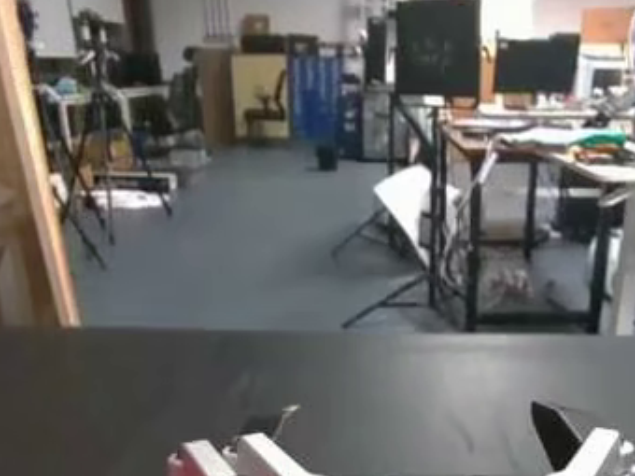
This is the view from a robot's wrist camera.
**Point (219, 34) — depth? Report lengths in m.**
~7.39 m.

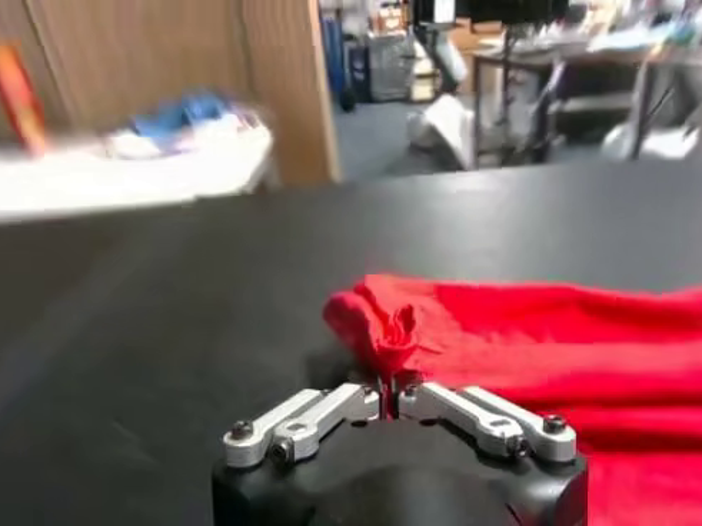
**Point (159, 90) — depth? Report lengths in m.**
~1.29 m.

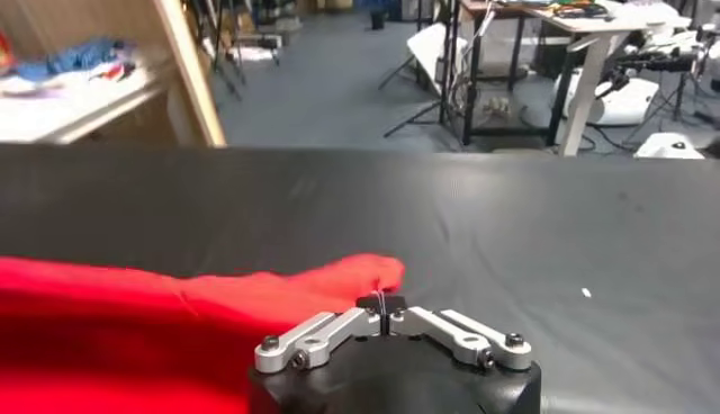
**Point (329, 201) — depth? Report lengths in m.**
~0.45 m.

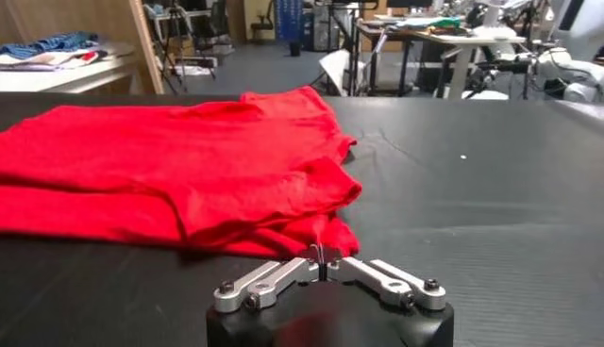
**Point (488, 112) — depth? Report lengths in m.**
~0.51 m.

